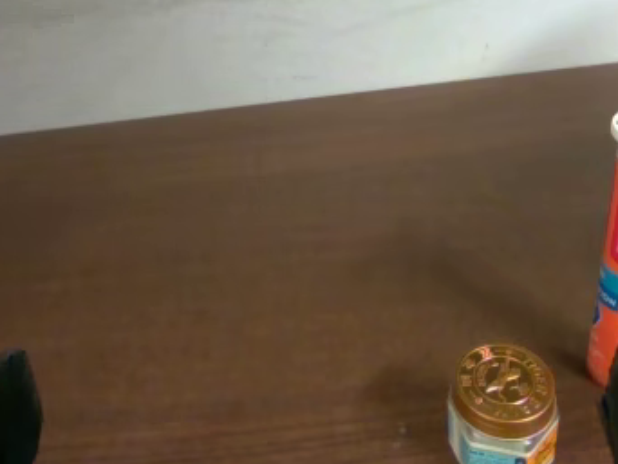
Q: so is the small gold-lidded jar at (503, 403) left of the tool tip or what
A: no
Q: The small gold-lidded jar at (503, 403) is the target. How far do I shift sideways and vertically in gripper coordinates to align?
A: Move the gripper 6.6 centimetres to the right and 10.3 centimetres down.
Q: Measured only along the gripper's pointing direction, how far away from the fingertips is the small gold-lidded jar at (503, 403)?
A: 8.8 centimetres along the approach axis.
